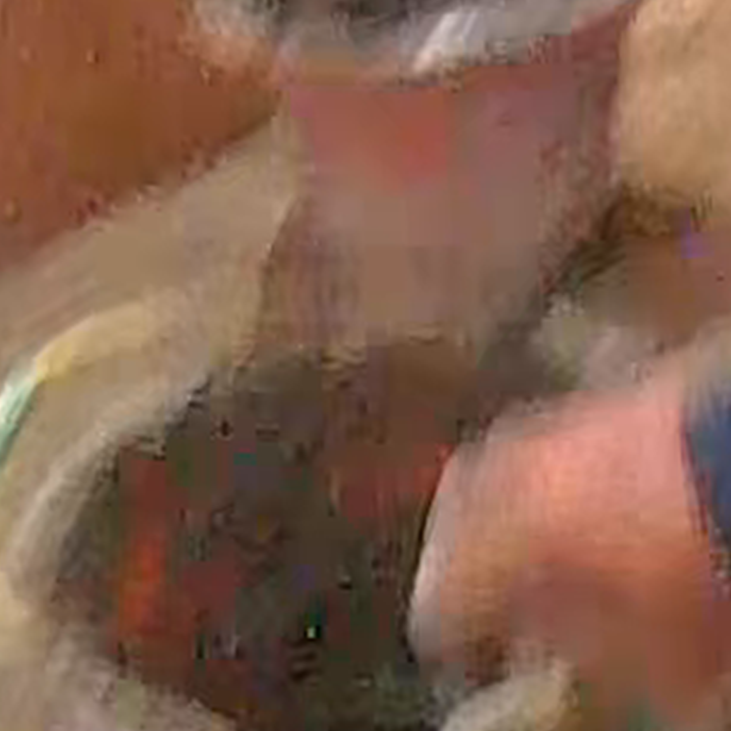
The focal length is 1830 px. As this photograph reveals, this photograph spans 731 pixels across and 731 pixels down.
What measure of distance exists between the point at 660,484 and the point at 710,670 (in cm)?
6.2

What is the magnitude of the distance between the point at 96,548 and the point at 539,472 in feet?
0.73

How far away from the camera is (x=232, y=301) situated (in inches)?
54.57

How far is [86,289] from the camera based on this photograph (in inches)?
52.36

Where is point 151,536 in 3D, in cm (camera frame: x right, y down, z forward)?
(-8.0, 6.5, 69.3)

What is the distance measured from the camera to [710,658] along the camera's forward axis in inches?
21.17

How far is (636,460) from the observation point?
52.7 cm

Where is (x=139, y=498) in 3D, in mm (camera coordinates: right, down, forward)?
(-85, 50, 693)

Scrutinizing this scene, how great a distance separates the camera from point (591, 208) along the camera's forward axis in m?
1.23

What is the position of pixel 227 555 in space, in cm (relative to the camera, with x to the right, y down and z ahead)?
(-5.2, 7.2, 69.0)

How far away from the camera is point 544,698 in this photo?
0.55 meters

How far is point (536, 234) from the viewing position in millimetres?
1276

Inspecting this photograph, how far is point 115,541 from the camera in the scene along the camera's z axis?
692mm

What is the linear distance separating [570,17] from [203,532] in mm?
517

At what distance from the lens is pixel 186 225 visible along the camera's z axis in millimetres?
1344
